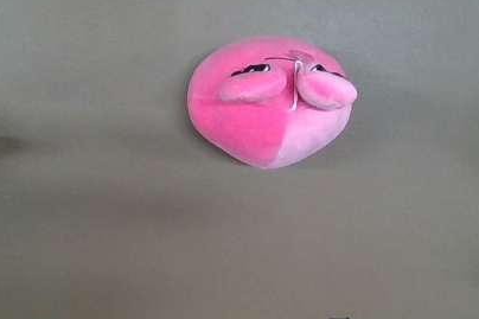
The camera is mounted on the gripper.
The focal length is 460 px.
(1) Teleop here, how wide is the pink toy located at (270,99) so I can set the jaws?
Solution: Around 6.8 in, I'd say.
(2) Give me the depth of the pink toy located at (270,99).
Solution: About 17.7 in.
